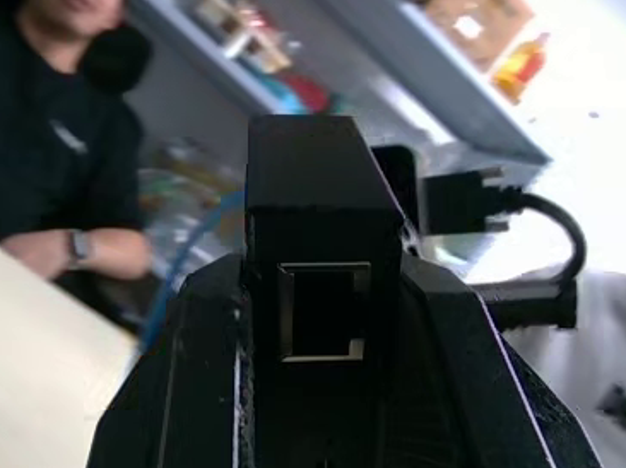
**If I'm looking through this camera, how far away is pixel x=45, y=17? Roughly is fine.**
103 cm

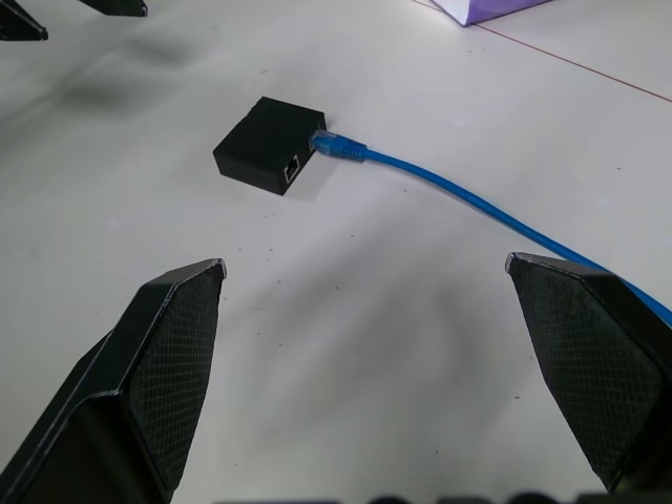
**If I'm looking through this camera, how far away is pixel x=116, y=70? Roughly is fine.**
30 cm

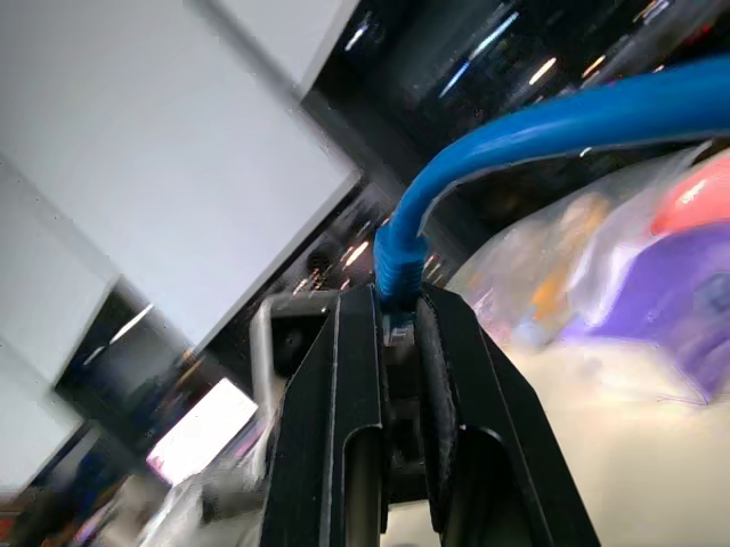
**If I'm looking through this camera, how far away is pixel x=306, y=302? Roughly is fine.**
22 cm

